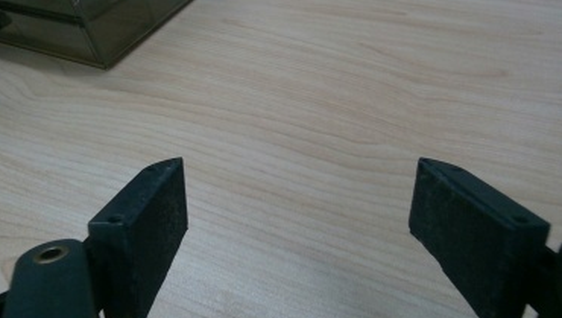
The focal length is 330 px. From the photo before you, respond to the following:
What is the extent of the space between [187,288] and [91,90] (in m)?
0.160

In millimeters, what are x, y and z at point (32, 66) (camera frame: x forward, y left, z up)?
(241, 188, 70)

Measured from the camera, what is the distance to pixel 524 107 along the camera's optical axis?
198 mm

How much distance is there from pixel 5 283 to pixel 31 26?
187 mm

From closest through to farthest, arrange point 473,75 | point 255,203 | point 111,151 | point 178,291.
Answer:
point 178,291 < point 255,203 < point 111,151 < point 473,75

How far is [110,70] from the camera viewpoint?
0.234m

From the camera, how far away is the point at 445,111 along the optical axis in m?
0.197

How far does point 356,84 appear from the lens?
21.6 centimetres

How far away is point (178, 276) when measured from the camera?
139 millimetres

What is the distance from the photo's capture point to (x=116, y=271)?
0.065m

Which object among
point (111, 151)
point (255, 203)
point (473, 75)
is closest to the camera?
point (255, 203)

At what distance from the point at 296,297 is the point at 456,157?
0.364ft

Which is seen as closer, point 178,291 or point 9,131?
point 178,291

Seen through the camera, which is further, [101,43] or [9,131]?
[101,43]

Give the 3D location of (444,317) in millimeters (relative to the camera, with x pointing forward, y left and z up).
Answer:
(126, -62, -60)

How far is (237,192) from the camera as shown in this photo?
165 mm

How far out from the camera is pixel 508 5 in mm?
277

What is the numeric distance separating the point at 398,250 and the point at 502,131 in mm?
100

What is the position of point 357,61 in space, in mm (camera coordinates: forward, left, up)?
(232, -53, 68)

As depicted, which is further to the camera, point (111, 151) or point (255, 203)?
point (111, 151)

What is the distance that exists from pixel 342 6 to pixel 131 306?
11.13 inches

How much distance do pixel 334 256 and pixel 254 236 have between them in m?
0.036

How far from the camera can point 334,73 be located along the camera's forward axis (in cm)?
22.4
